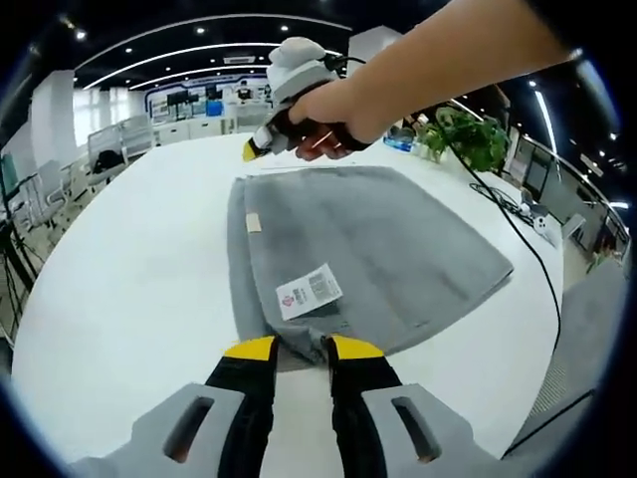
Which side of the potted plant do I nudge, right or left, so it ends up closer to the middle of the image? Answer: right
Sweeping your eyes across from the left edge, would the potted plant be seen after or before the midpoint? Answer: after
